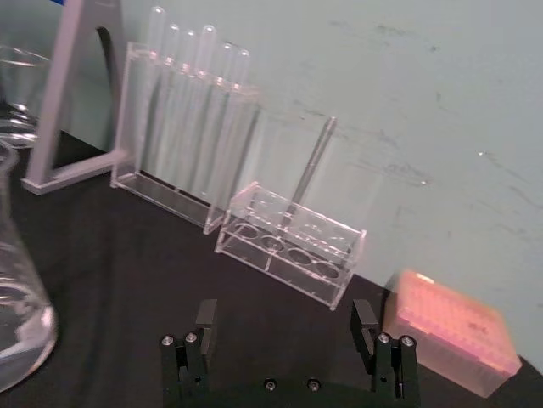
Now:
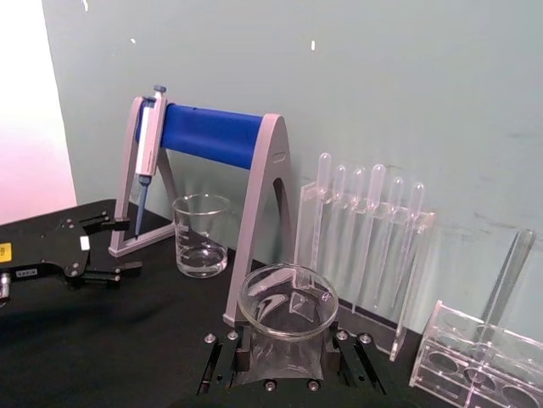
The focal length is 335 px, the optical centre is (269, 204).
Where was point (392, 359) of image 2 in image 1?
[206, 233]
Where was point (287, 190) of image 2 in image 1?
[115, 48]
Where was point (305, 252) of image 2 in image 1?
[134, 126]
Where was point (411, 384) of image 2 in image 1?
[217, 251]
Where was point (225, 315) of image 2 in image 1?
[26, 181]
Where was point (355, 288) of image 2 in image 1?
[185, 172]
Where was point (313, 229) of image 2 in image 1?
[143, 99]
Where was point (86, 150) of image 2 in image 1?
out of view
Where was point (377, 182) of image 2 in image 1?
[207, 45]
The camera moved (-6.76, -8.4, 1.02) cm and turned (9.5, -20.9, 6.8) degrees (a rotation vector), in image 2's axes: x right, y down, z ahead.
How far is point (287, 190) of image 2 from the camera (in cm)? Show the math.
Match in image 1: (115, 48)
Lens distortion: small
Corrected for the turn = (115, 48) rotated by (-9.5, 20.9, -6.8) degrees = (240, 132)
Shift in y = 132 - 190 = -58 px
Pixels from centre = 132 - 204 = -72 px
Depth = (focal length × move down - pixels from centre × move ahead) / shift = (335 × (-8.4) - (-72) × 1.02) / (-58) = (-2814 - (-73.44)) / (-58) = -2740.56 / (-58) = 47.3 cm
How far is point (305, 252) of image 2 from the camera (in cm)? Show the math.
Match in image 1: (134, 126)
Lens distortion: small
Corrected for the turn = (134, 126) rotated by (-9.5, 20.9, -6.8) degrees = (260, 195)
Shift in y = 195 - 252 = -57 px
Pixels from centre = 195 - 204 = -9 px
Depth = (focal length × move down - pixels from centre × move ahead) / shift = (335 × (-8.4) - (-9) × 1.02) / (-57) = (-2814 - (-9.18)) / (-57) = -2804.82 / (-57) = 49.2 cm
